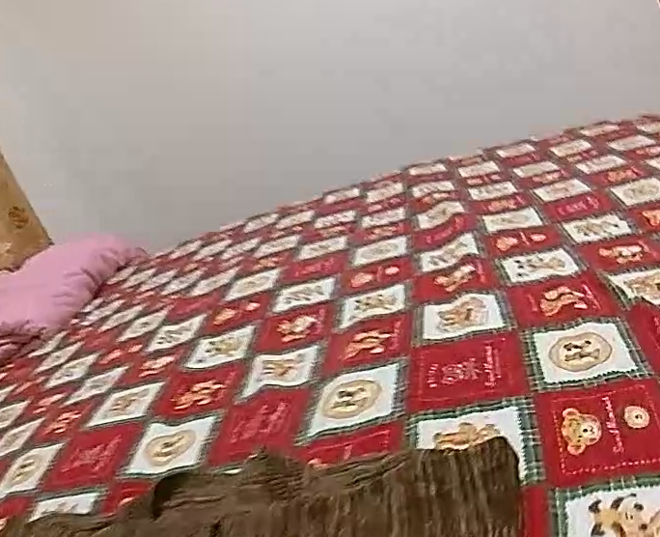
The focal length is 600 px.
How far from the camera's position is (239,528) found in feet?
1.178

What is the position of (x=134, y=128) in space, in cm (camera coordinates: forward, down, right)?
(208.8, -54.6, -69.3)

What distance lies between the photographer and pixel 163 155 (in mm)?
2118

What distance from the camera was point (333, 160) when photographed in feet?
6.928

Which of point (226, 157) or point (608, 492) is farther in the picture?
point (226, 157)

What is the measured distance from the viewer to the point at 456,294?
59.3cm

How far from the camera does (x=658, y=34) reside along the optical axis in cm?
189.6

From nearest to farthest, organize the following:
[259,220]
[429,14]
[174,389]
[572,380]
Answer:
[572,380] < [174,389] < [259,220] < [429,14]

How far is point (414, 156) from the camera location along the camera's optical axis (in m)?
2.094

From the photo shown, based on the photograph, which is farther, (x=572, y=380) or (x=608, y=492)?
(x=572, y=380)

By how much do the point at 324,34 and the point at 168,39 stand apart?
0.544m

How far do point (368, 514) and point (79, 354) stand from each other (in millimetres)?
712

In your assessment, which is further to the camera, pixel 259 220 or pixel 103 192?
pixel 103 192

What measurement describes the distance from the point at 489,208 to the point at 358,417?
510 mm

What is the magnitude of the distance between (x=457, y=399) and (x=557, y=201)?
0.481m

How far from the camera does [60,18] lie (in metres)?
1.955

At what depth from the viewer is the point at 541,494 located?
1.023 ft

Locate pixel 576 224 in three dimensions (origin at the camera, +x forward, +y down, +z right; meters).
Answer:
(0.702, -0.070, 0.306)

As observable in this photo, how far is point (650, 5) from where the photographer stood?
1.865 m

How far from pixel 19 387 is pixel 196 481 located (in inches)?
22.98

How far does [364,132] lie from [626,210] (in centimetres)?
146.7

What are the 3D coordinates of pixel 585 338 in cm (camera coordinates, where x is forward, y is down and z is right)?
(44.4, 4.5, 20.5)

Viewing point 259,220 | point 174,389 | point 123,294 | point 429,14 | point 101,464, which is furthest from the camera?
point 429,14
